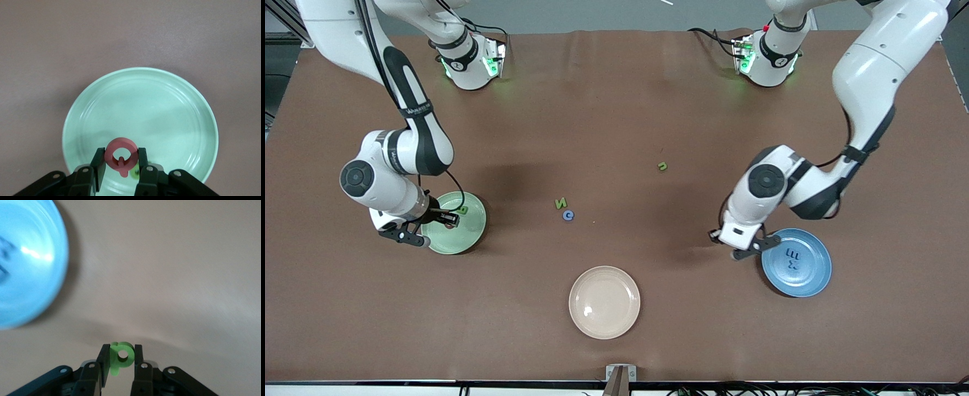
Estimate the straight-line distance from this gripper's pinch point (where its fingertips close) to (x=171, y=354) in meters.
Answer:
0.085

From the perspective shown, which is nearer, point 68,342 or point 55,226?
point 55,226

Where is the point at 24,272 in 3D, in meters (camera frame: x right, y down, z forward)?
(-0.145, -0.036, 0.212)

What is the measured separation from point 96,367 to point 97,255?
0.478 feet

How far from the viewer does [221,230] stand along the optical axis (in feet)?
0.675

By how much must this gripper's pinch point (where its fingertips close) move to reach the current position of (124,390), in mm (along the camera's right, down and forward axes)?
(0, 65, 57)

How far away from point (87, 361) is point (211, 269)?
0.679 ft

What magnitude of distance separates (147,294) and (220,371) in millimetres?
148

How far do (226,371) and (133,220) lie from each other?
24.1cm

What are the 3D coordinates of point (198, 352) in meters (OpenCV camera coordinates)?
(0.092, 0.072, 0.216)

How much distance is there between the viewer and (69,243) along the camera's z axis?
0.211 metres

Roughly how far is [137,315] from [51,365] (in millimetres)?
142

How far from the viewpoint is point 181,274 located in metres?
0.210

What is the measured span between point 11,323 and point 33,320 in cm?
2.6

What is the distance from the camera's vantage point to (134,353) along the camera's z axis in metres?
0.149

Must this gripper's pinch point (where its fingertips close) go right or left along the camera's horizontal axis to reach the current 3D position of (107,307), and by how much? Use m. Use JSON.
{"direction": "left", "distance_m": 0.023}

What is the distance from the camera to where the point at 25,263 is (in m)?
0.211

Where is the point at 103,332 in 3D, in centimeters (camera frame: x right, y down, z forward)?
(-3.9, 4.6, 21.8)

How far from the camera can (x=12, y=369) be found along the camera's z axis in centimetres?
22.4

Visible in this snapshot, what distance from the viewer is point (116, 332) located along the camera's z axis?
0.217 m

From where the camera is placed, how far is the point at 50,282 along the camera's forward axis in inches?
7.95

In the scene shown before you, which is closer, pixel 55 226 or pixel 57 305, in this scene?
pixel 55 226

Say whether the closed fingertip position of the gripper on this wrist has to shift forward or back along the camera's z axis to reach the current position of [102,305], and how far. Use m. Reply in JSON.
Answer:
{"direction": "forward", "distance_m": 0.051}

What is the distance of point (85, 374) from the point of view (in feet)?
0.342
